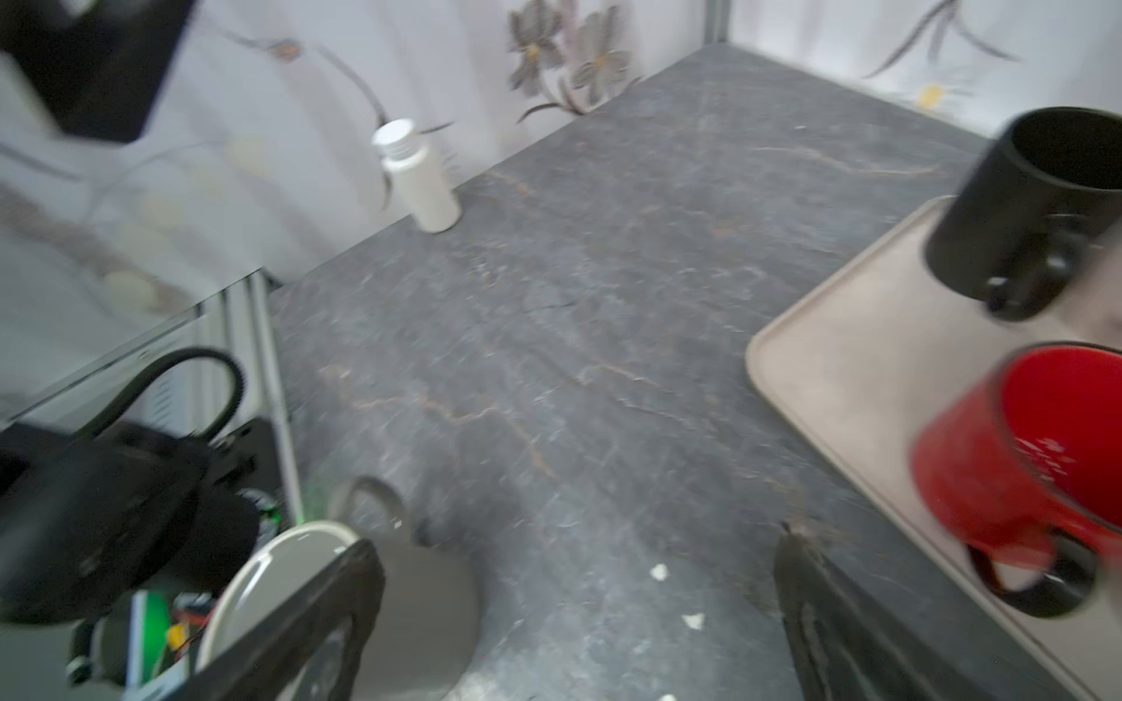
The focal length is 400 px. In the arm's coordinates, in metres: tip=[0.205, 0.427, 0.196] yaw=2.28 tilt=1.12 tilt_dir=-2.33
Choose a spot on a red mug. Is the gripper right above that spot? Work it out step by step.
Red mug: at (1020, 461)
Spot straight below the gripper: (631, 617)
Error right in the picture ≈ 0.181 m
Error up in the picture ≈ 0.045 m
Picture right, in the arm's axes = (cos(yaw), sin(yaw)) = (cos(2.28), sin(2.28)) = (-0.651, 0.759)
Picture up, in the arm's axes = (-sin(yaw), cos(yaw)) = (-0.759, -0.651)
Move = error right · picture right + error up · picture up = 0.181 · (-0.651, 0.759) + 0.045 · (-0.759, -0.651) = (-0.152, 0.108) m
New position = tip + move = (0.205, 0.427) + (-0.152, 0.108) = (0.053, 0.535) m
Distance to move = √((-0.152)² + 0.108²) = 0.186 m
Lined up (within 0.02 m)? 0.186 ≥ 0.02, so no
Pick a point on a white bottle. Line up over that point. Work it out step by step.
White bottle: at (419, 176)
Spot straight below the gripper: (631, 617)
Error right in the picture ≈ -0.181 m
Error up in the picture ≈ 0.358 m
Picture right, in the arm's axes = (cos(yaw), sin(yaw)) = (cos(2.28), sin(2.28)) = (-0.651, 0.759)
Picture up, in the arm's axes = (-sin(yaw), cos(yaw)) = (-0.759, -0.651)
Move = error right · picture right + error up · picture up = -0.181 · (-0.651, 0.759) + 0.358 · (-0.759, -0.651) = (-0.154, -0.370) m
New position = tip + move = (0.205, 0.427) + (-0.154, -0.370) = (0.051, 0.057) m
Distance to move = √((-0.154)² + (-0.370)²) = 0.401 m
Lined up before moving (within 0.02 m)? 0.401 ≥ 0.02, so no
